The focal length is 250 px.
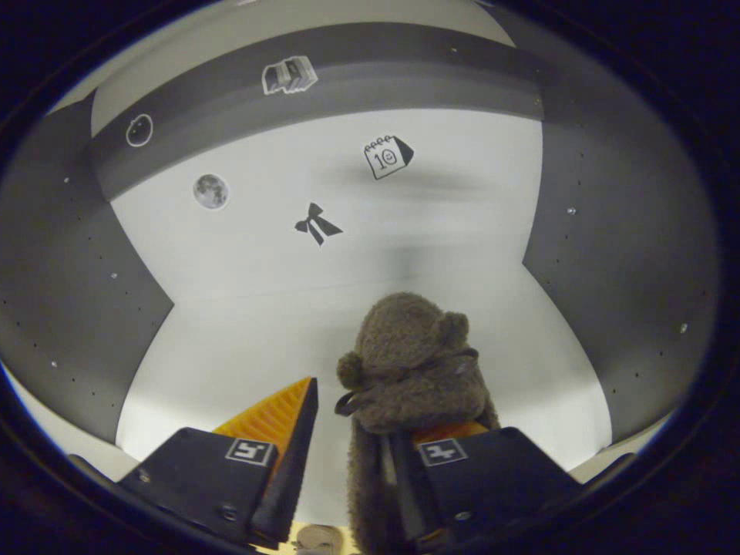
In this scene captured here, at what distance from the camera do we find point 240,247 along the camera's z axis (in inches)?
9.27

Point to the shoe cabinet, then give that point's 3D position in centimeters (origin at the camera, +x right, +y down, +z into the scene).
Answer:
(317, 308), at (-5.9, 4.0, 26.8)

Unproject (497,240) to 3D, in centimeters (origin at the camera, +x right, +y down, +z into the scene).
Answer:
(14.8, -4.9, 25.3)

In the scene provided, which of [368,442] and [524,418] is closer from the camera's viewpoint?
[368,442]

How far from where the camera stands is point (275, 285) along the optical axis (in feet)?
0.901

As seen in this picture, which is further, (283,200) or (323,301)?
(323,301)

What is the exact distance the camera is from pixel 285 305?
27.7cm

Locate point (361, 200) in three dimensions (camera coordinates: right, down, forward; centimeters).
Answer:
(-0.6, -8.2, 21.8)

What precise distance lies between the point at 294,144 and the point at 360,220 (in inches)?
4.11

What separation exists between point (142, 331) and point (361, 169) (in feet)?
1.107

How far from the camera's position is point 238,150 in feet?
0.552

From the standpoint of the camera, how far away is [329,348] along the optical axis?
0.724 feet

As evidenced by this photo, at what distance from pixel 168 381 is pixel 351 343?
0.707 ft

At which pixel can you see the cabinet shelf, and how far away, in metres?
[224,347], 0.223 metres

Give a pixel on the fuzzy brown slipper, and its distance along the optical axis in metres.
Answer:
(405,358), 0.107 metres

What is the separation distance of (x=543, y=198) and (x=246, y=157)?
0.971ft

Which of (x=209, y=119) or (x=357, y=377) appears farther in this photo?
(x=209, y=119)

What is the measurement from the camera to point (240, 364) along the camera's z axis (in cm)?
20.5

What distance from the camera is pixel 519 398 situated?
0.148 metres

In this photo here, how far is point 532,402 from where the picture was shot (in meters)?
0.141
